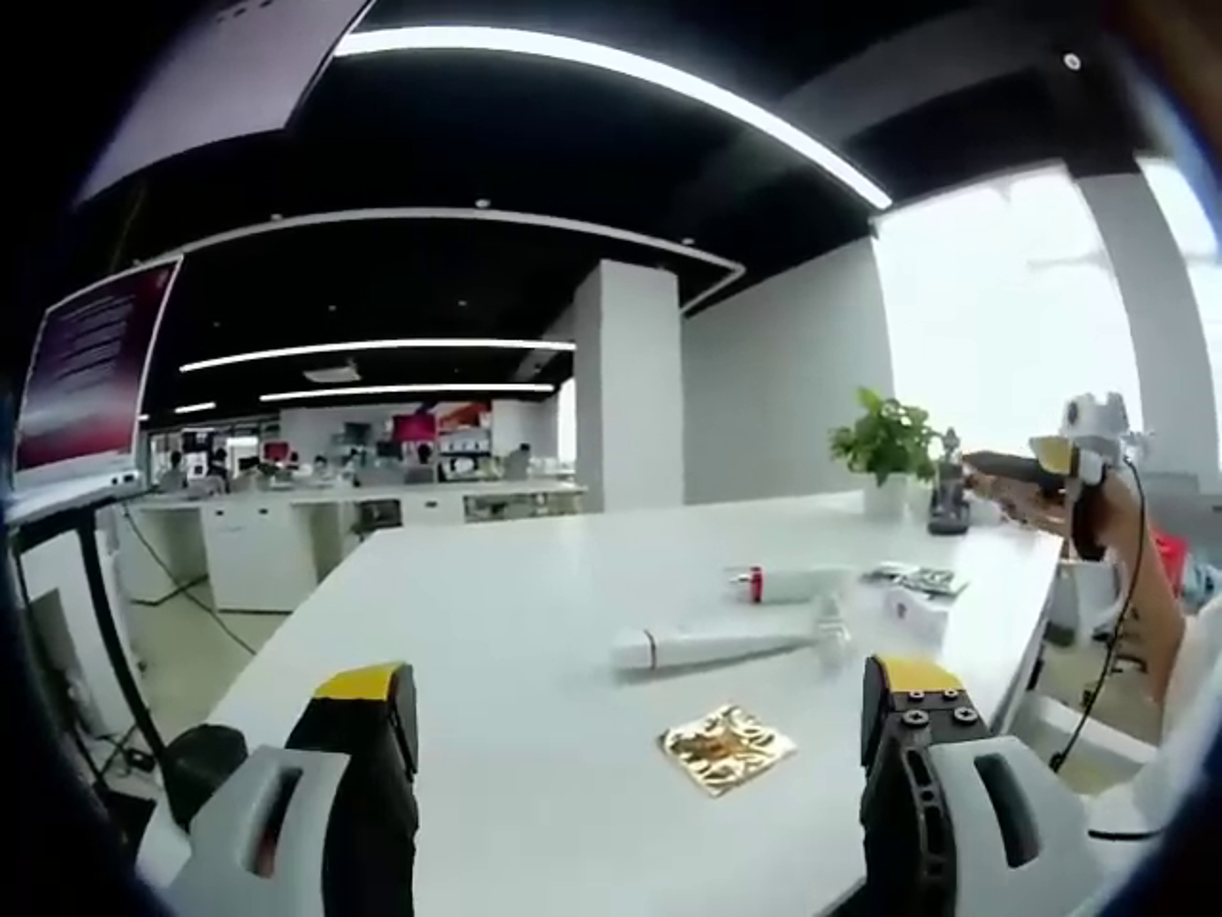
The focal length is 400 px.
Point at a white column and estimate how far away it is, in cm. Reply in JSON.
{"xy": [625, 306], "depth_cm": 308.9}
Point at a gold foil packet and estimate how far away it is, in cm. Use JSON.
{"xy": [722, 749], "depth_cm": 20.3}
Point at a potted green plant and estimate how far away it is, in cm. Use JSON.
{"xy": [884, 447], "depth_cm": 95.1}
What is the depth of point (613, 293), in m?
3.04
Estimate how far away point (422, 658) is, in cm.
31.7
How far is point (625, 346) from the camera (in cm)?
310.2
